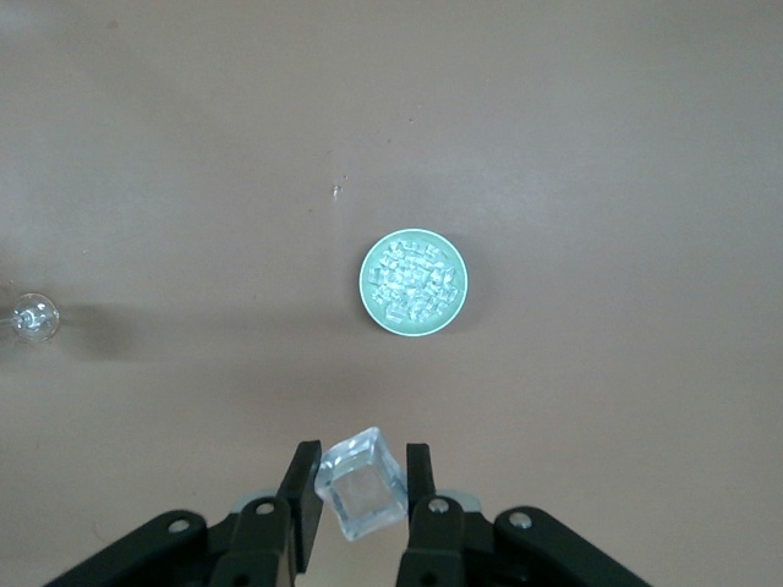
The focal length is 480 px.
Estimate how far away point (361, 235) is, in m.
0.638
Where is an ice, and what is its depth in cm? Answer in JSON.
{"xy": [360, 479], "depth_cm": 16.6}
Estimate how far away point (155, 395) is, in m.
0.675
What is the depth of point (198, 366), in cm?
66.8
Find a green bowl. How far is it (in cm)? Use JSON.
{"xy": [409, 329], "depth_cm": 61.6}
